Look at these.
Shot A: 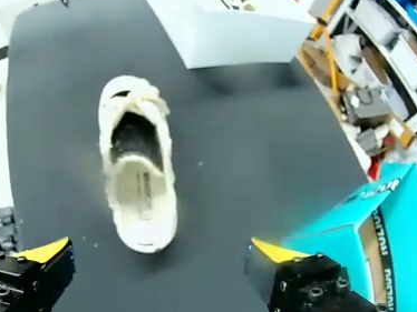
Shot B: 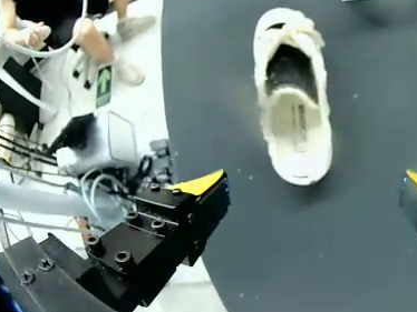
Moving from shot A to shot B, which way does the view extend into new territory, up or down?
Down.
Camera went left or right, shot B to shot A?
Right.
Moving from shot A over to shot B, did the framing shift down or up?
Down.
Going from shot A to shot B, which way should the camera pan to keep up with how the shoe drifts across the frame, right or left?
Right.
